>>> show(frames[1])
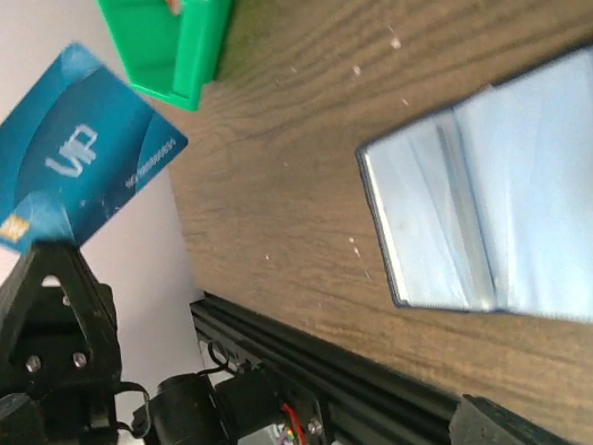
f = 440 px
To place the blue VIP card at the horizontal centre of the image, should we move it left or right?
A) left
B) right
B)
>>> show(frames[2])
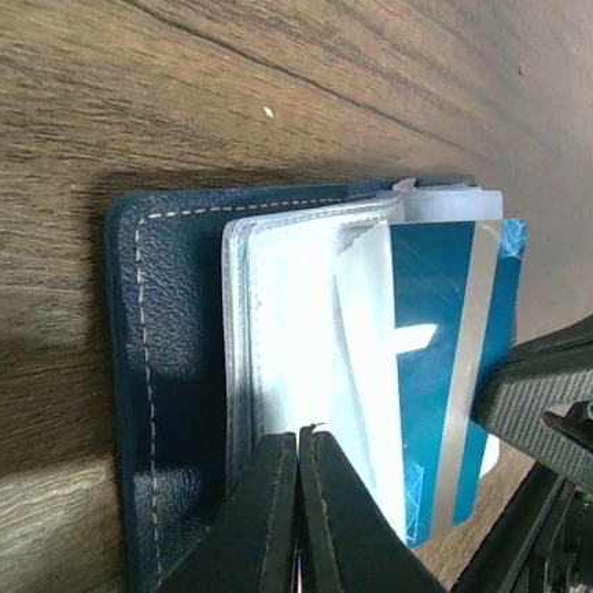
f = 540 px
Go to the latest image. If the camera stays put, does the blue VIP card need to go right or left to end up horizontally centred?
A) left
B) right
A)
